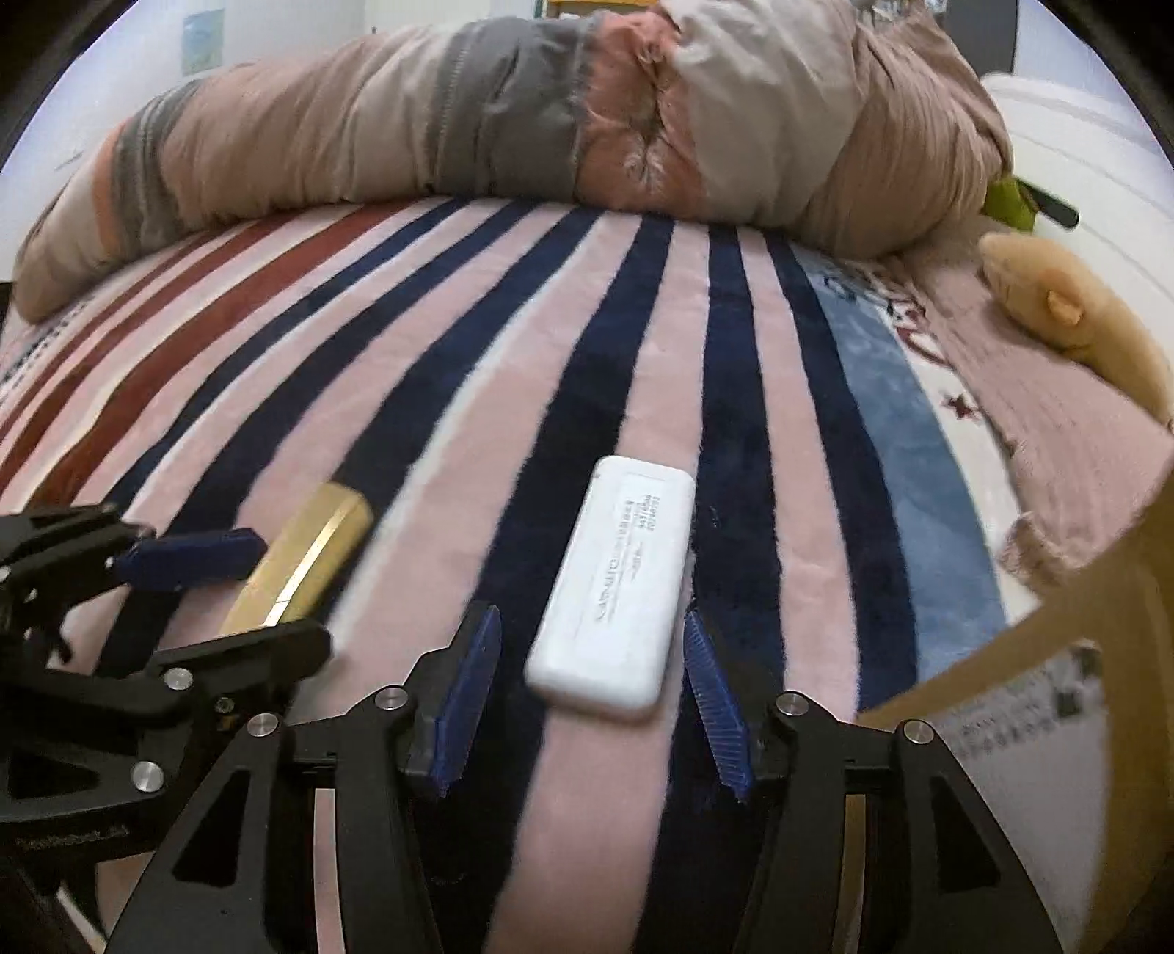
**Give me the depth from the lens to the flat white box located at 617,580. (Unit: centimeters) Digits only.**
12.5

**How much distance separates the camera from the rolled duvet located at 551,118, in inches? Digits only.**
12.1

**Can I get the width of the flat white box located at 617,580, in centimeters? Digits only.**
3.6

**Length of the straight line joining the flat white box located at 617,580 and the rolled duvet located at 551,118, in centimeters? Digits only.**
42.0

